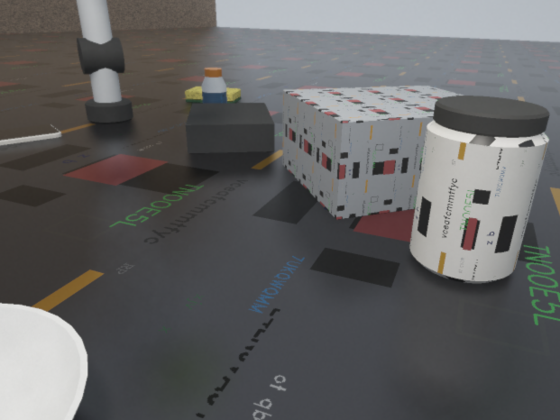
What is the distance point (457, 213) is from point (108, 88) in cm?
66.9

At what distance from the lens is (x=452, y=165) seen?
0.996 feet

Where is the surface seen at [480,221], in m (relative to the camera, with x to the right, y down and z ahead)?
(0.144, 0.008, 0.306)

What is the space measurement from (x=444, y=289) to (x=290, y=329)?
4.94 inches

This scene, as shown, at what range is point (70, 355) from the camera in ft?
0.742

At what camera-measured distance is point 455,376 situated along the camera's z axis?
0.812ft

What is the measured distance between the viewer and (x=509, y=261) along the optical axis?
1.069 ft

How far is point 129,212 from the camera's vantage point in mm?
454

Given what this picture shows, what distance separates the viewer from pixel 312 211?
457mm

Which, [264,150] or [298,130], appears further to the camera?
[264,150]

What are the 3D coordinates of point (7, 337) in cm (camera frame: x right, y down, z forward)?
(-14.8, 7.0, 25.0)

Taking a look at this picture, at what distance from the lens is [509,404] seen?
22.9 centimetres

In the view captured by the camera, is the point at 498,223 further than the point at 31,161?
No

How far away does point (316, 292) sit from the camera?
12.77 inches

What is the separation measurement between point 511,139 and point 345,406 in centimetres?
20.1

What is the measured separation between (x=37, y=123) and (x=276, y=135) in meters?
0.422

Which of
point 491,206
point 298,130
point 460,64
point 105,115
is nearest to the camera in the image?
point 491,206

